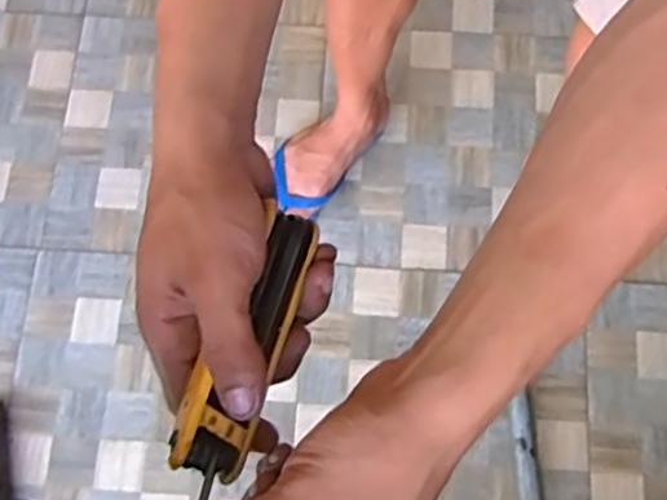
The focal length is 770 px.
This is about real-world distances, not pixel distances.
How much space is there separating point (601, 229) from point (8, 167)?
107.4 centimetres

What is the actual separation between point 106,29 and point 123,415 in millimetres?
617

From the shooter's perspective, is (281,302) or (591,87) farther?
(281,302)

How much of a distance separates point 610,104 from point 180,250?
0.192m

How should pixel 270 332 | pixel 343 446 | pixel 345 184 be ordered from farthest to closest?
pixel 345 184
pixel 270 332
pixel 343 446

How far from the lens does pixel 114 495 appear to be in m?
1.039

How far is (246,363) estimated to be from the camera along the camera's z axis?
1.090 feet

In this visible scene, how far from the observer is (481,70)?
120.3 cm

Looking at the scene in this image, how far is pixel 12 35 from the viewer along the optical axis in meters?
1.260

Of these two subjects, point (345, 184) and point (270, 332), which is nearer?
point (270, 332)

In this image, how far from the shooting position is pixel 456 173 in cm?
115.9

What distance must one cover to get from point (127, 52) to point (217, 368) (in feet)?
3.328

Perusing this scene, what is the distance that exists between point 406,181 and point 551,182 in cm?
83.0

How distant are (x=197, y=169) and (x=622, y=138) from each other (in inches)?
7.06

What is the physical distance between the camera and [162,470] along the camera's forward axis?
1.051 metres

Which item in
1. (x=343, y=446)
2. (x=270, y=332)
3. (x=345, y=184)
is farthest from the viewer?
(x=345, y=184)

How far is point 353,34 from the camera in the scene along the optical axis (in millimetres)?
914

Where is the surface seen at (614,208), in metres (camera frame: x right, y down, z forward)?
(0.115, -0.017, 0.312)

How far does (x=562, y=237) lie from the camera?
31.6 centimetres

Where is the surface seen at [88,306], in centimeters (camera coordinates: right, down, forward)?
(-35.3, 8.2, 112.2)

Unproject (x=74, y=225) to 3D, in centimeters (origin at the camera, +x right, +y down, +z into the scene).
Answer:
(-38.8, -3.7, 116.8)

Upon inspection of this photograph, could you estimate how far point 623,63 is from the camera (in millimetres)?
321
